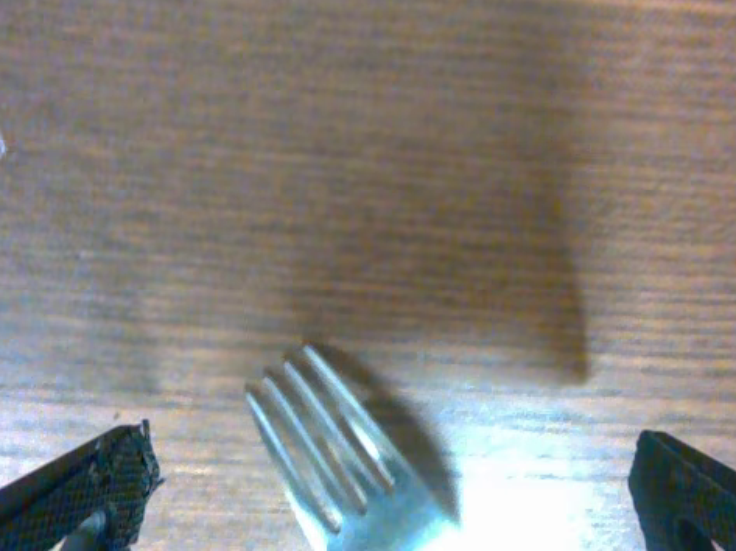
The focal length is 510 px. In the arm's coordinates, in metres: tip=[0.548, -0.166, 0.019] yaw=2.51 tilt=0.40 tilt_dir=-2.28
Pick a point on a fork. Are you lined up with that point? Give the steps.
Fork: at (372, 509)
Spot straight below the gripper: (384, 422)
Offset right in the picture ≈ -0.002 m
Offset up in the picture ≈ -0.019 m
Picture right, in the arm's axes = (cos(yaw), sin(yaw)) = (cos(2.51), sin(2.51)) = (-0.807, 0.590)
Picture up, in the arm's axes = (-sin(yaw), cos(yaw)) = (-0.590, -0.807)
Move = offset right × picture right + offset up × picture up = -0.002 × (-0.807, 0.590) + (-0.019) × (-0.590, -0.807) = (0.013, 0.014) m
New position = tip + move = (0.548, -0.166) + (0.013, 0.014) = (0.561, -0.152) m
Length of the move = √(0.013² + 0.014²) = 0.019 m
Lined up (within 0.02 m)? 0.019 < 0.02, so yes
